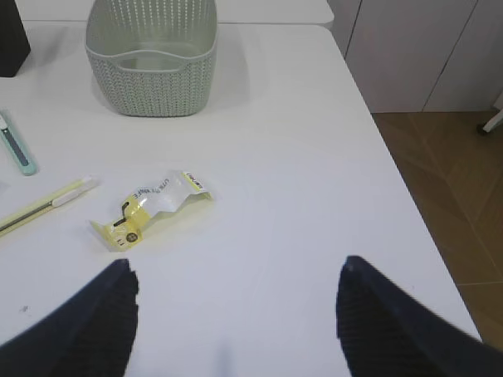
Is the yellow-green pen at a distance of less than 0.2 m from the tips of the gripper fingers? Nope.
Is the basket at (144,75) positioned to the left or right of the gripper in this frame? left
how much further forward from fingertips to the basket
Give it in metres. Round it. 0.37
